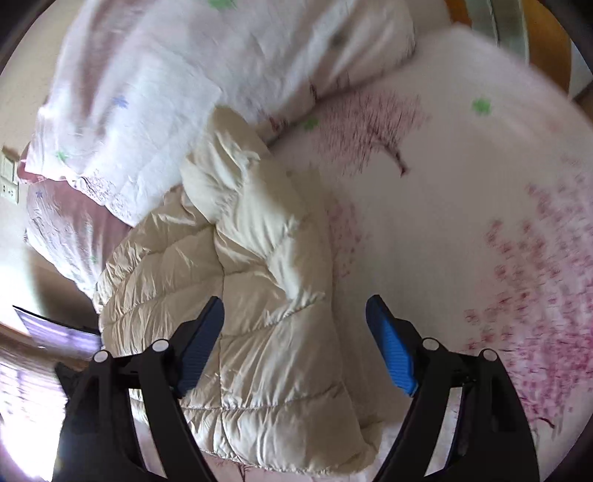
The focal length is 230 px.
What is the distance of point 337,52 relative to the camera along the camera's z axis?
0.551 feet

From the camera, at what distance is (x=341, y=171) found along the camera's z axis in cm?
22.5

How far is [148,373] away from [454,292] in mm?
192

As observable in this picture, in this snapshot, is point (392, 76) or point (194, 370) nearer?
point (194, 370)

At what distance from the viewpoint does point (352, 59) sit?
0.590ft

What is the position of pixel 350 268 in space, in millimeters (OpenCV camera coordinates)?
(47, 22, 190)

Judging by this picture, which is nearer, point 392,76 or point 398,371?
point 398,371

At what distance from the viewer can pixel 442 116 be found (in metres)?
0.178

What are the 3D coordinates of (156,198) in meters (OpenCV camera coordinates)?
(-0.205, -0.064, 0.284)

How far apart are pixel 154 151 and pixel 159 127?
3.7cm

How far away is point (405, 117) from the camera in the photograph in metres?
0.201

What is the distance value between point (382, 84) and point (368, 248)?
214 millimetres

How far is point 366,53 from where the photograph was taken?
17.7 cm

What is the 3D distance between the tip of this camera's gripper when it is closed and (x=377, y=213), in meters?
0.113

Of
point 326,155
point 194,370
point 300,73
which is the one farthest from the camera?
point 326,155

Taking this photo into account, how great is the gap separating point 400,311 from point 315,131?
225mm

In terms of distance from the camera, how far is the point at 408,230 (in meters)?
0.173

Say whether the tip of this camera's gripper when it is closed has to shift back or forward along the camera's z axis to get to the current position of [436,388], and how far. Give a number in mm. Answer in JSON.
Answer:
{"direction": "back", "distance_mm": 80}

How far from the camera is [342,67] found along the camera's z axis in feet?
0.612

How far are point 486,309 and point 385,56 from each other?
282mm

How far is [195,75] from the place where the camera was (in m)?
0.144

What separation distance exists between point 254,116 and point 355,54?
133 mm

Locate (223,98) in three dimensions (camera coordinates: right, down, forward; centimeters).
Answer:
(-6.9, -13.7, 17.7)

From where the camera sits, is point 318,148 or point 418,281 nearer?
point 418,281

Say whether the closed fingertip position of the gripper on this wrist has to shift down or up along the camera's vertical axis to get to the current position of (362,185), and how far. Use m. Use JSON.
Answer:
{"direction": "up", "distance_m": 0.092}

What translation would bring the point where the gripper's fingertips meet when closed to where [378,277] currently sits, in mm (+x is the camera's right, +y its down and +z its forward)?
(66, -8, 45)

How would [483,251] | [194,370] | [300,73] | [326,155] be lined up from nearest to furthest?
[194,370]
[483,251]
[300,73]
[326,155]
